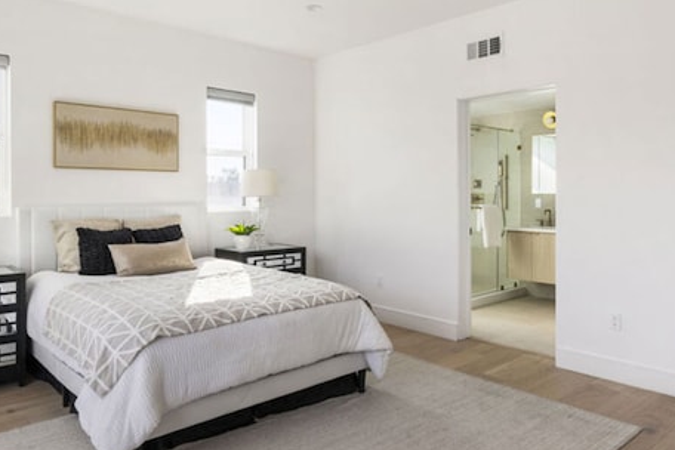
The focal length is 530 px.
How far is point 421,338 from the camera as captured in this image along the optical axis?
4.72 meters

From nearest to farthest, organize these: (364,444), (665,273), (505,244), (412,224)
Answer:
(364,444)
(665,273)
(412,224)
(505,244)

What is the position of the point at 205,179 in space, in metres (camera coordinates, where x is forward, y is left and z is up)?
(4.96, 1.26, 0.43)

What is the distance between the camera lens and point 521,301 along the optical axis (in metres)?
6.35

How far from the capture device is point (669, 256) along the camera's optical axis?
11.2ft

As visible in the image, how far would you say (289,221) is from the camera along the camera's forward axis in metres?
5.69

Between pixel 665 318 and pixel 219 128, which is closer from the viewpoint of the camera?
pixel 665 318

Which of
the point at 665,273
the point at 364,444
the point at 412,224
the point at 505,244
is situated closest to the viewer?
the point at 364,444

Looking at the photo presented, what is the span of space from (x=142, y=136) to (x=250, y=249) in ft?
4.56

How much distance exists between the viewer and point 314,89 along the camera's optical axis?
5.90 metres

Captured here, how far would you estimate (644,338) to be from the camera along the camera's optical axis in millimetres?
3534

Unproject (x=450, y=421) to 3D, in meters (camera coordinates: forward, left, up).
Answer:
(2.98, -0.63, -1.09)

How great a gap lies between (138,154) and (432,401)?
3.11 m

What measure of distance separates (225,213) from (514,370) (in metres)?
2.96

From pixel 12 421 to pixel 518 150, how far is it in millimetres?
5926

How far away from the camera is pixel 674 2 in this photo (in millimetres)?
3329

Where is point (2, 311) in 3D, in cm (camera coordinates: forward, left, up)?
(343, 221, -57)

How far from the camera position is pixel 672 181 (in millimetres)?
3373

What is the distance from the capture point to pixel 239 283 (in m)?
3.39

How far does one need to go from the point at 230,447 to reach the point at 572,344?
257 centimetres

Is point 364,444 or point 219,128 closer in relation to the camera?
point 364,444

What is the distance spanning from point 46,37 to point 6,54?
32 centimetres

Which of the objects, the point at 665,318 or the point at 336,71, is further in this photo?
the point at 336,71
